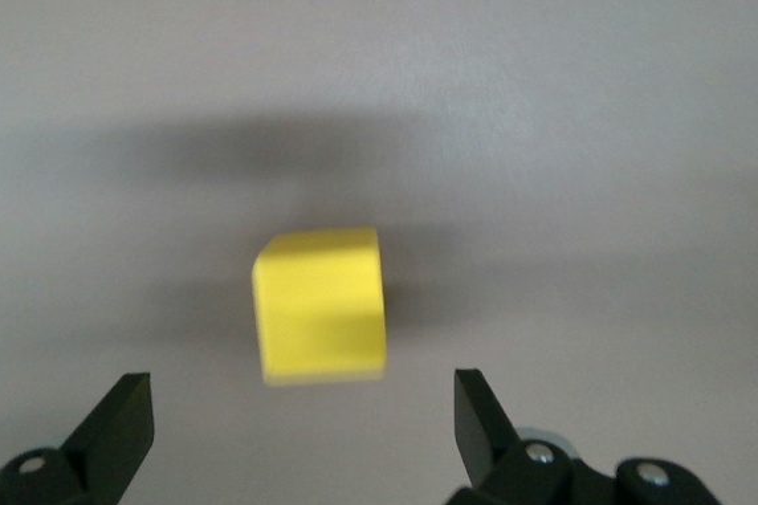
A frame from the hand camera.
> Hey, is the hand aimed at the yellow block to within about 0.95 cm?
no
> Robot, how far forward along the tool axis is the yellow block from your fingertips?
around 4 cm
